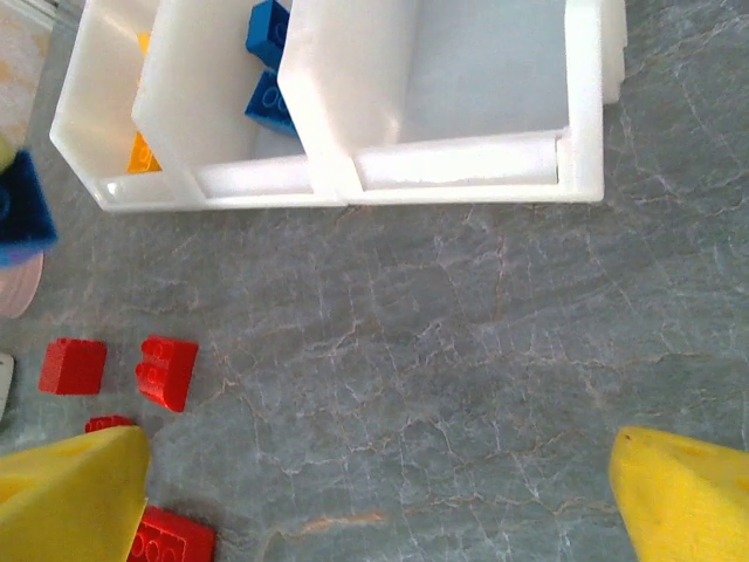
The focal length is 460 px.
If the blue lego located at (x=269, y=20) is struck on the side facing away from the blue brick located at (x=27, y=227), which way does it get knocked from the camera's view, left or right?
Left.
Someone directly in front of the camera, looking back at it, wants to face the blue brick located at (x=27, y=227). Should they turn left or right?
Right.
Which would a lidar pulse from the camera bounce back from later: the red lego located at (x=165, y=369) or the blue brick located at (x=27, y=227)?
The red lego.
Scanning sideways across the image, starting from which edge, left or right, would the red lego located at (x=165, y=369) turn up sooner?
Left.
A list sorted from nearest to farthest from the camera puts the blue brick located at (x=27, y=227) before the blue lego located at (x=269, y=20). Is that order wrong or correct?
Correct.
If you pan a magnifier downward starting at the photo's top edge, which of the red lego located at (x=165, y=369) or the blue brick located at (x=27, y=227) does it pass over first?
The blue brick.
